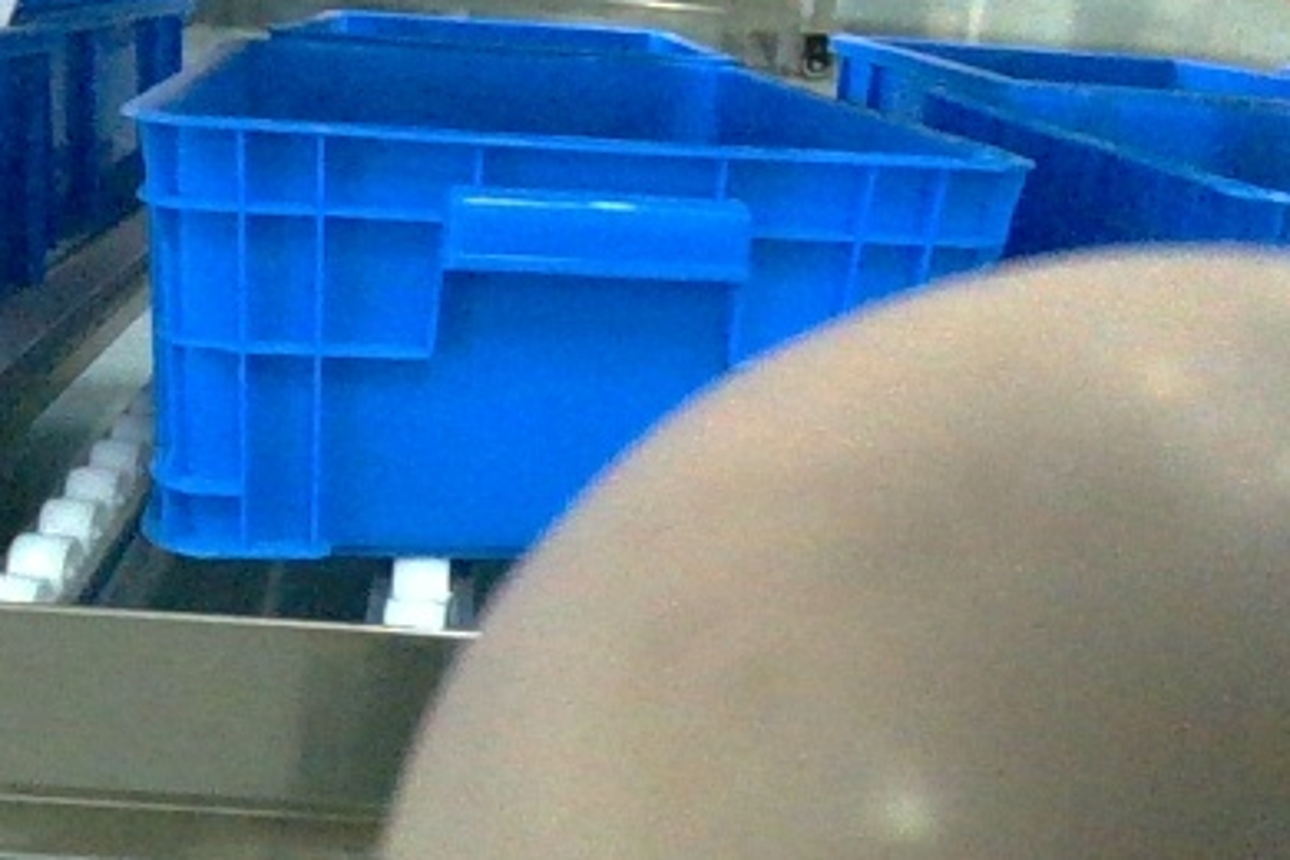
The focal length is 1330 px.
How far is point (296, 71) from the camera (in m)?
0.82
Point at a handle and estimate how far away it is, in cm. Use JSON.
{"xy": [504, 233], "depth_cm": 44.4}
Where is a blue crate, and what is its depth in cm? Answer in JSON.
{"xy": [451, 269], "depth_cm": 44.0}
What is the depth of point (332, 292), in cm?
44.8
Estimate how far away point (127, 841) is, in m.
0.45
